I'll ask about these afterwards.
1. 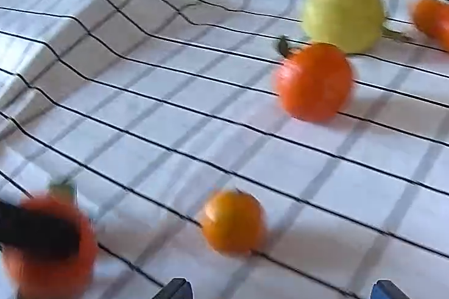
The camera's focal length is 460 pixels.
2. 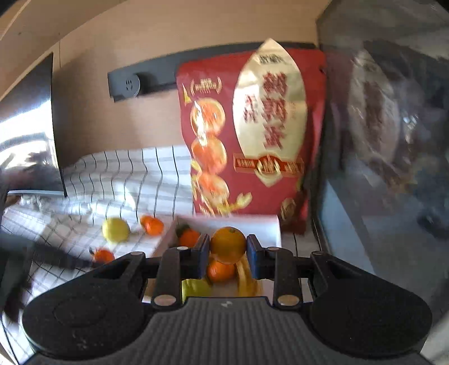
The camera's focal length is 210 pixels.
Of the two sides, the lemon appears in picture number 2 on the left.
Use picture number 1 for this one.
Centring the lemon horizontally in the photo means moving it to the left.
